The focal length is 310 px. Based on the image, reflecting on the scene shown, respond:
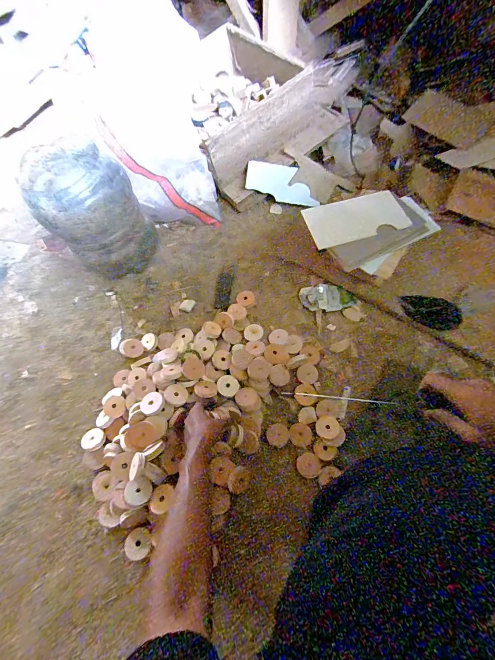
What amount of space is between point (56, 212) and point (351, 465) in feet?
2.96

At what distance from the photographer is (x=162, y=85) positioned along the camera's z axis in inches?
43.95

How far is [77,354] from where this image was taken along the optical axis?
864 mm

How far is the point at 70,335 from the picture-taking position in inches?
35.96

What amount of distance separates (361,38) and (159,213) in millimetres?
946

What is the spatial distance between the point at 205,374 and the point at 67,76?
3.882 ft

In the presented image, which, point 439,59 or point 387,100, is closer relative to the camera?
point 439,59

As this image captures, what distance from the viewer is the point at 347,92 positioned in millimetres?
1208

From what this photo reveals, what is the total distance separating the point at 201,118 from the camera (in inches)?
42.06

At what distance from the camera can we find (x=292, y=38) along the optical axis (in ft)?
3.77

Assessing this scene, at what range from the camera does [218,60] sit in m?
1.13

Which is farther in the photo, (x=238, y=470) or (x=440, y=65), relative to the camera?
(x=440, y=65)

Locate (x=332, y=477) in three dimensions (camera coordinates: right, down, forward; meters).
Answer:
(0.185, 0.321, 0.666)

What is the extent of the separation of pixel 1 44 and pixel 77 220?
1.59m

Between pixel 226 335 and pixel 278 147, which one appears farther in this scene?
pixel 278 147

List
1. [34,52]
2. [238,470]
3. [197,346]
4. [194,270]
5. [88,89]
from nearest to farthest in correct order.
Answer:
[238,470] → [197,346] → [194,270] → [88,89] → [34,52]

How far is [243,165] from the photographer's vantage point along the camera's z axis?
3.194ft

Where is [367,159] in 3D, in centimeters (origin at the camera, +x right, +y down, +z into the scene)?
(39.6, -56.3, 101.2)

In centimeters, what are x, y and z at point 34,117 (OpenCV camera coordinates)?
(-76.7, -76.6, 110.3)

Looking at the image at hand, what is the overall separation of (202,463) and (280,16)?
143.1 cm

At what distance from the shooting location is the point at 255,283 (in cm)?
88.6

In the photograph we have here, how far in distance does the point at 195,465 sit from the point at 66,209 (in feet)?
2.20

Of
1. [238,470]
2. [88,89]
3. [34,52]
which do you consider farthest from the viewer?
[34,52]
